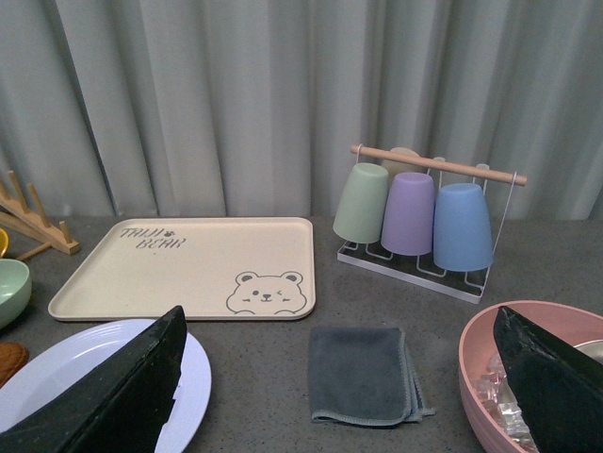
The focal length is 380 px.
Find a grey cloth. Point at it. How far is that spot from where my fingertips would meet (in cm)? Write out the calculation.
Where the fingertips would meet: at (331, 315), depth ≈ 10.0 cm
Grey cloth: at (363, 381), depth ≈ 42.2 cm
Forward = object depth − fingertip depth = 42.2 − 10.0 = 32.2 cm
Right of the fingertips ≈ 6.1 cm
Down from the fingertips ≈ 14.7 cm
Total distance = √(forward² + right² + down²) = √(32.2² + 6.1² + 14.7²) = 35.9 cm
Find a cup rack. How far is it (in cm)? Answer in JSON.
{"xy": [417, 271], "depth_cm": 59.8}
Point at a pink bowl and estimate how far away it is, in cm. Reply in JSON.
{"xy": [577, 326], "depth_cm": 39.1}
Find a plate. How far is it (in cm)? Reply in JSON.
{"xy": [59, 367], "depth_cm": 41.7}
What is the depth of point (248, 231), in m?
0.73
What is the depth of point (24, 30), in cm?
59.7
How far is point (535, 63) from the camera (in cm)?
65.4
